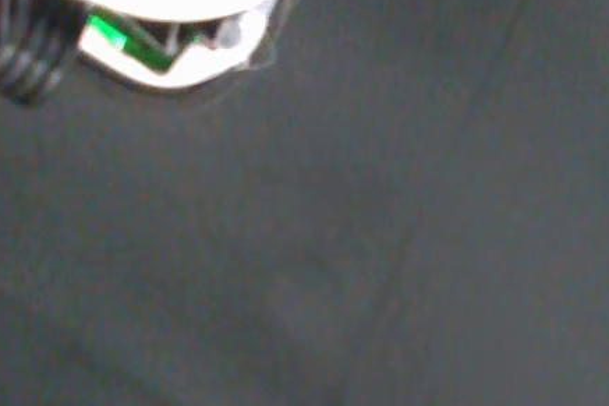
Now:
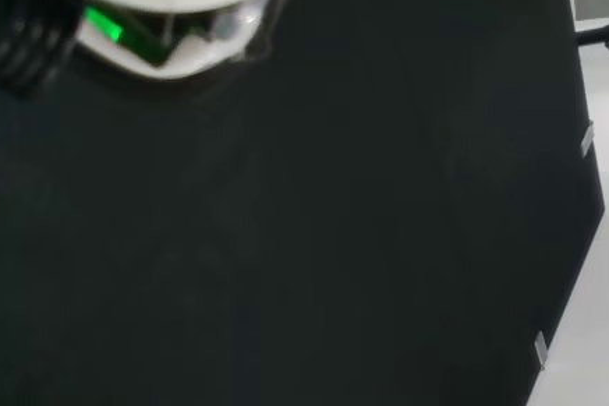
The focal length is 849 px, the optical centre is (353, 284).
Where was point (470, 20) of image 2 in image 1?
out of view
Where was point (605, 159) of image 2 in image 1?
out of view
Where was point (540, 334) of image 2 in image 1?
out of view
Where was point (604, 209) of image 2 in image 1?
out of view
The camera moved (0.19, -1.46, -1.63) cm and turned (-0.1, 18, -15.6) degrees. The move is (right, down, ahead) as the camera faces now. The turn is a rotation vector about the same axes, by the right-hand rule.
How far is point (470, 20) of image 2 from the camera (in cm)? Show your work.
Same point in image 1: out of view, so can't triangulate
Depth by eye ≈ 71.0 cm
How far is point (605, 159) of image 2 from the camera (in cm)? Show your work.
Same point in image 1: out of view, so can't triangulate
Depth by eye ≈ 112.8 cm
